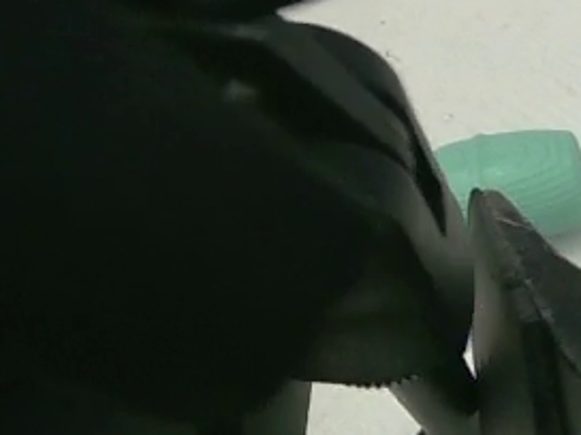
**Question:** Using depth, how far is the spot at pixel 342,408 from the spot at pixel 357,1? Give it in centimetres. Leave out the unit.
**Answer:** 20.0

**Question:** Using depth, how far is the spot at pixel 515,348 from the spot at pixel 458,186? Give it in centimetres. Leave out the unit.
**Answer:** 22.1

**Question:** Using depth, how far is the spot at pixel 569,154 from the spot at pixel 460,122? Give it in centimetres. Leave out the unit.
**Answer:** 7.7

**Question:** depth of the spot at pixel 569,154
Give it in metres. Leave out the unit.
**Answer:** 0.301

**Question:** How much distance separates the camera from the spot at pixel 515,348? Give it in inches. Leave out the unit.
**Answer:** 3.8

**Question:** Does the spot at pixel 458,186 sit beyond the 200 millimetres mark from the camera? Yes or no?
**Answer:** yes

